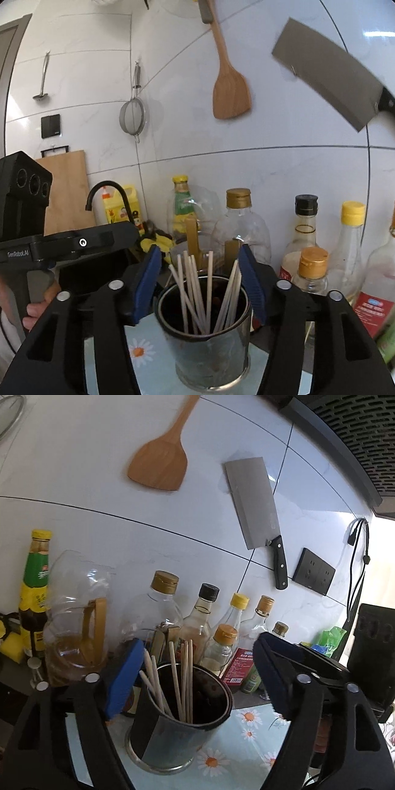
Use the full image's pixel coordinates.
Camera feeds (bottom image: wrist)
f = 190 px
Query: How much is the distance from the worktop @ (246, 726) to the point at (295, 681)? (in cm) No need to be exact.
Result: Straight line: 35 cm.
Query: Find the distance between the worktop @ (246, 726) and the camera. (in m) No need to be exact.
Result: Roughly 0.32 m from the viewpoint.
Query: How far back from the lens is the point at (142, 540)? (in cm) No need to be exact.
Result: Somewhere near 30 cm.
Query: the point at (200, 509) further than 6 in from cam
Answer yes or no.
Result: yes
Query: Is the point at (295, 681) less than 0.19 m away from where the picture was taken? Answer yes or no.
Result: yes
